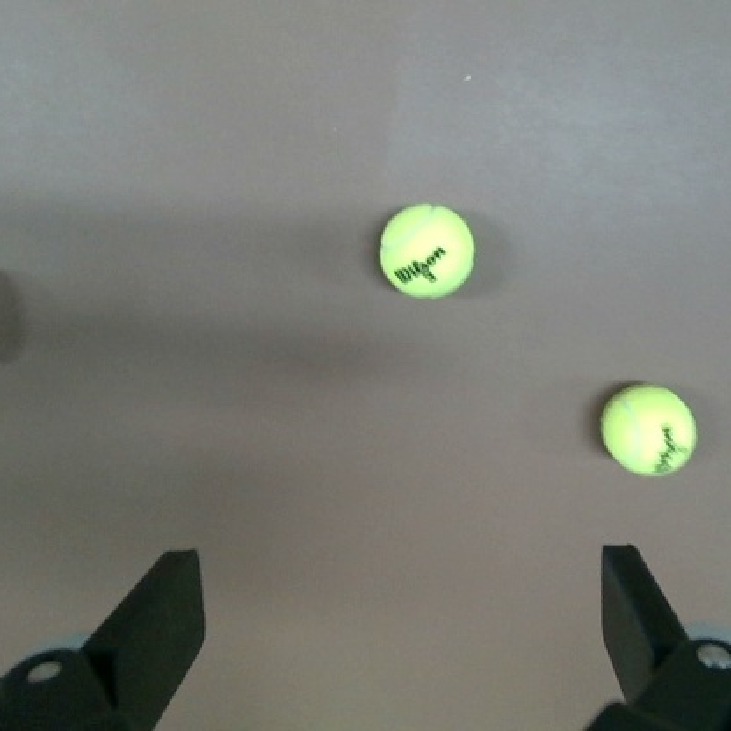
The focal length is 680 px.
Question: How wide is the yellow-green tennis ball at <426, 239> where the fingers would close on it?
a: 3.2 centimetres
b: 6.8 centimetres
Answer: b

